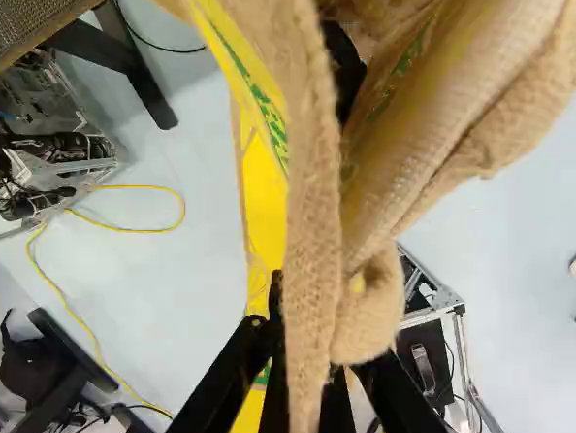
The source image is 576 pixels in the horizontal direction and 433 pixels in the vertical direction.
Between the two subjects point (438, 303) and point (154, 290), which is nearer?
point (438, 303)

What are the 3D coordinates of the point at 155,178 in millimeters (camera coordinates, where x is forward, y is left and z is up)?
(961, 520, 150)

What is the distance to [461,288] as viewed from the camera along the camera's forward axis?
40.83 inches

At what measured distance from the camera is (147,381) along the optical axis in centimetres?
130.9

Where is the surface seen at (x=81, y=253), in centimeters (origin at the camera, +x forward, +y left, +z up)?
(108.8, 91.9, -16.9)

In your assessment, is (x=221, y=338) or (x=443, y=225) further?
(x=221, y=338)

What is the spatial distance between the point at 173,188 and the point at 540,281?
1734 mm

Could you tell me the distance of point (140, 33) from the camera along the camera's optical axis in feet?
2.65

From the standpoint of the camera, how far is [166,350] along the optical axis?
1239 millimetres

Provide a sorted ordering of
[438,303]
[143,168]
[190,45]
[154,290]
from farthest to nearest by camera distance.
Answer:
[154,290] > [143,168] > [190,45] > [438,303]

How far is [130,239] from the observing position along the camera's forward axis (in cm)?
105.2

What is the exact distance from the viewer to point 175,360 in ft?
4.12

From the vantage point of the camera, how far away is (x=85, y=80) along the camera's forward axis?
85.9 cm

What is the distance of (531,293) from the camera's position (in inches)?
40.14

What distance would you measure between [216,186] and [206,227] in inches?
7.37

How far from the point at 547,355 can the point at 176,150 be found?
2154 mm

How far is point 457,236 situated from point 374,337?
3.687ft
